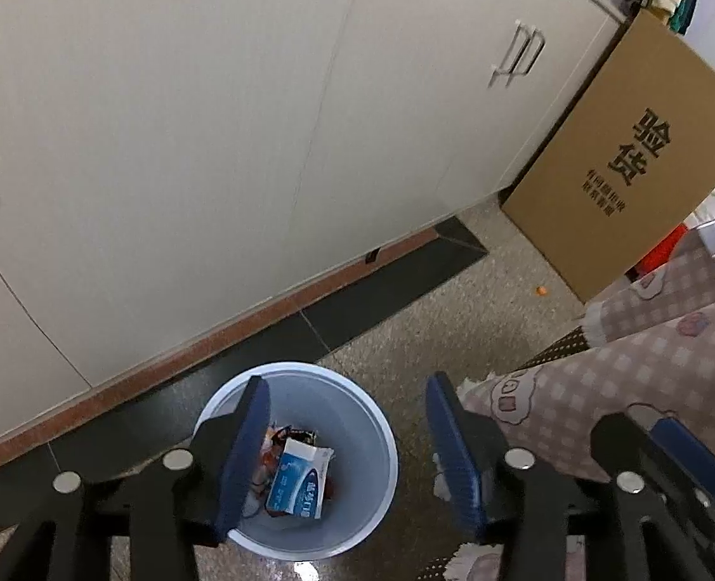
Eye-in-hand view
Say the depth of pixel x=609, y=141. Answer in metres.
The camera is 0.867 metres from pixel x=609, y=141.
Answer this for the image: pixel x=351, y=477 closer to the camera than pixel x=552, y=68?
Yes.
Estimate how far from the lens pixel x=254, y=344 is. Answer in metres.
Around 0.761 metres.
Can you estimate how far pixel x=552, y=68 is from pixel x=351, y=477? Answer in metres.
Looks like 0.883 metres.
